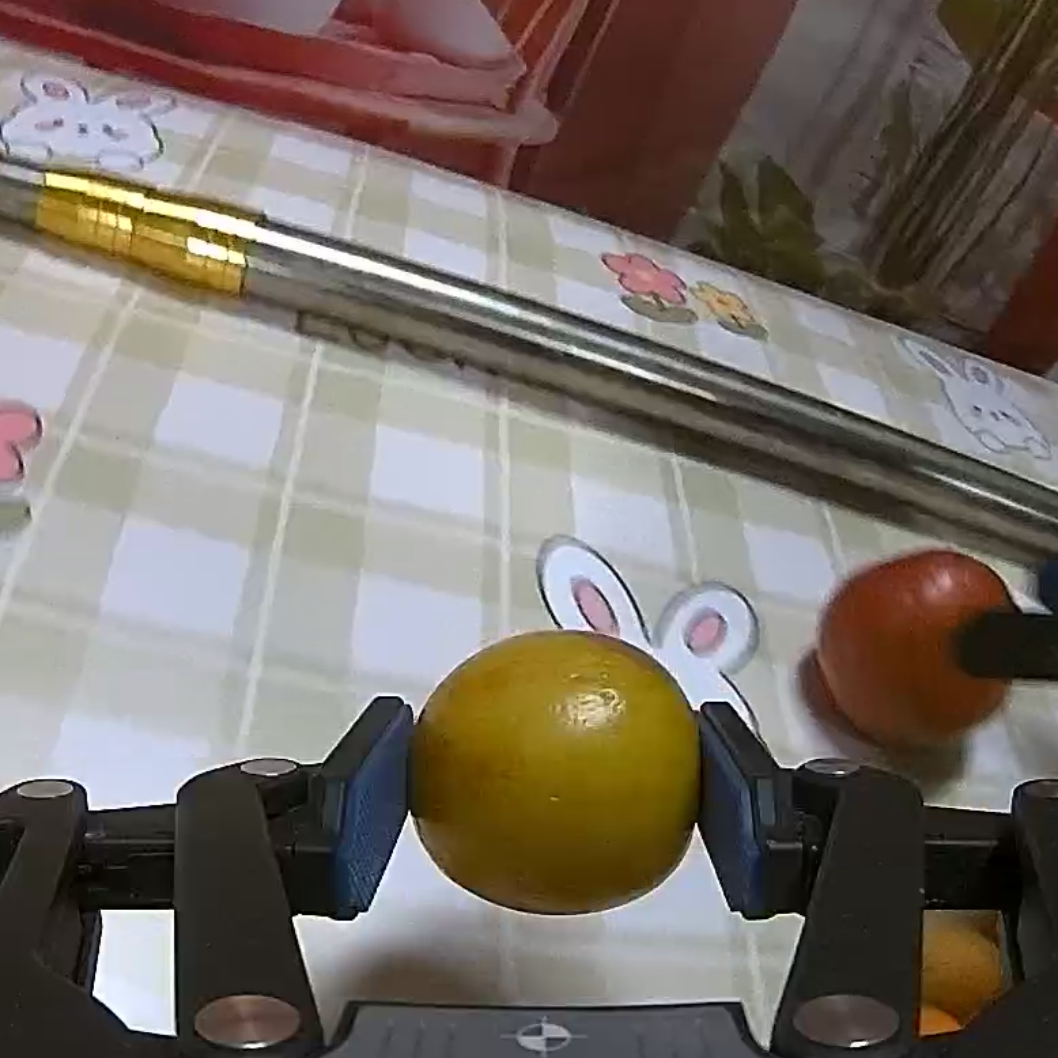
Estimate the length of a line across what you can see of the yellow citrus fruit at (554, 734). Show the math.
True size ≈ 4.0 cm
Edges: (554, 631), (554, 911)
Size in pixels = 911 − 631 = 280 px
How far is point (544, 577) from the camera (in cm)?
30.3
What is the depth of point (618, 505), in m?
0.34
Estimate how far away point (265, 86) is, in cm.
59.2
